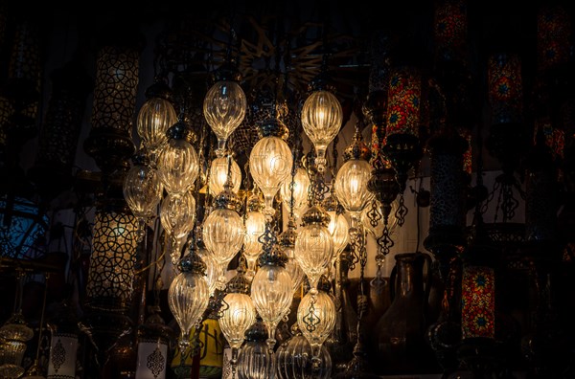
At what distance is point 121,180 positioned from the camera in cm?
485

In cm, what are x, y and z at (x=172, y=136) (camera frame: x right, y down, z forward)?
(-53, -24, 449)

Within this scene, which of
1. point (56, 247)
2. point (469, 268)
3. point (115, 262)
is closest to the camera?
point (469, 268)

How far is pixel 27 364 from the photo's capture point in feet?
20.4

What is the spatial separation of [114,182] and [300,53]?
116 cm

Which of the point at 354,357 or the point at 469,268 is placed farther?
the point at 354,357

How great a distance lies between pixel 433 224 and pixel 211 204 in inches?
77.4

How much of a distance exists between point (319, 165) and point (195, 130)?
1.04 meters

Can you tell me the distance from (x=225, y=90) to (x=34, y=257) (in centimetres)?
250

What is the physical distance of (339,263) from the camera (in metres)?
5.08

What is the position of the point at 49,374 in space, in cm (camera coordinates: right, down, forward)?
(-122, 95, 502)

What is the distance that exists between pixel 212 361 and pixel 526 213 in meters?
2.00

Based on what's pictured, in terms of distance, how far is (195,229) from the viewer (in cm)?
467

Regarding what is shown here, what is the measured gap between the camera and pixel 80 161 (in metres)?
6.88

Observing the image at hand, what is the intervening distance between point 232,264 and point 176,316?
1.83 m

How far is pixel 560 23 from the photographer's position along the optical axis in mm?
4117

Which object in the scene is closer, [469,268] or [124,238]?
[469,268]

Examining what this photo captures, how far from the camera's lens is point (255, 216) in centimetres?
501

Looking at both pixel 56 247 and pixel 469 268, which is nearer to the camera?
pixel 469 268

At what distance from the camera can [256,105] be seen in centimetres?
525

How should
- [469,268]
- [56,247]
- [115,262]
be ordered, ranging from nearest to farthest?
1. [469,268]
2. [115,262]
3. [56,247]

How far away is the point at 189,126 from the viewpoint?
14.9ft

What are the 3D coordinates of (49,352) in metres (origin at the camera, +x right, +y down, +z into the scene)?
(-1.35, 0.93, 5.56)
